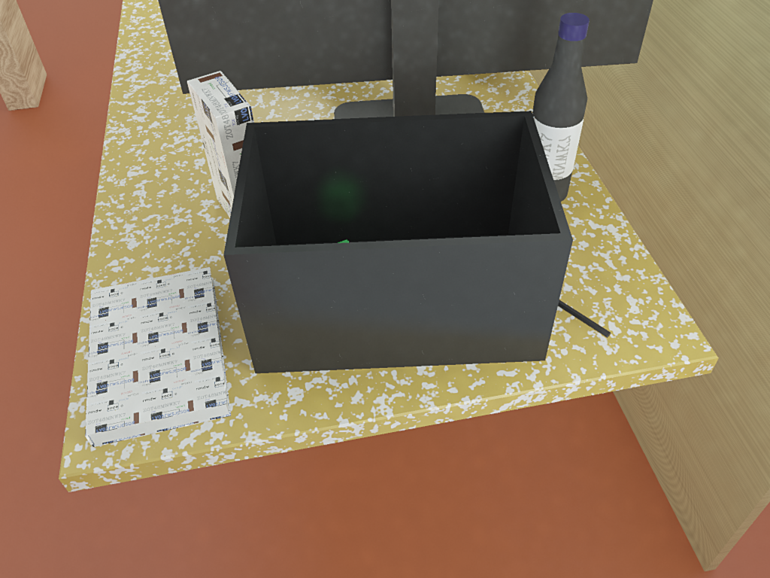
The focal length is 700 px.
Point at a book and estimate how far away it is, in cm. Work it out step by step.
Location: (154, 357)
Endpoints: (88, 369), (221, 343)
Span in pixels = √((221 - 88)² + (369 - 343)²) = 136 px
Physical span ≈ 13.3 cm
Depth = focal length · physical span / span in pixels = 700 · 13.3 / 136 = 68.5 cm
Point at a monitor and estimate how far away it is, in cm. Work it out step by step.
Location: (389, 44)
Endpoints: (174, 59), (638, 59)
Span in pixels = 638 - 174 = 464 px
Physical span ≈ 61.1 cm
Depth = focal length · physical span / span in pixels = 700 · 61.1 / 464 = 92.2 cm
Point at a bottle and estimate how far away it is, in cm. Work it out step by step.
Location: (563, 101)
Endpoints: (533, 100), (584, 110)
Span in pixels = √((584 - 533)² + (110 - 100)²) = 52 px
Physical span ≈ 5.8 cm
Depth = focal length · physical span / span in pixels = 700 · 5.8 / 52 = 78.1 cm
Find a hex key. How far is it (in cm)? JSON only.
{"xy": [583, 319], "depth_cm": 75.6}
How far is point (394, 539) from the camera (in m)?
1.26
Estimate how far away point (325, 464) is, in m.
1.36
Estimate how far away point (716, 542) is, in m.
1.15
